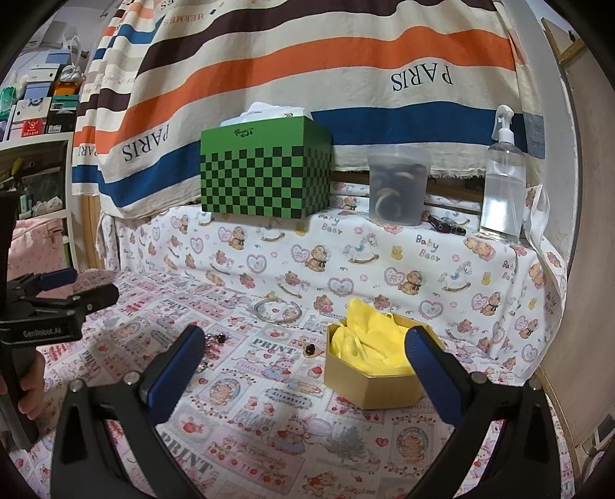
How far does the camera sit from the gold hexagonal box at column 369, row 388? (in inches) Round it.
~7 in.
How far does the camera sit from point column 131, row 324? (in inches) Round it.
~10 in.
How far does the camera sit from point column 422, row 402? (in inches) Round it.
~7 in.
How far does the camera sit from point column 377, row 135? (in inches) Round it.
~13 in.
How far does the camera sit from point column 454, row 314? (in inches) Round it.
~10 in.
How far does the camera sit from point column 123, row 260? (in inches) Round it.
~20 in.
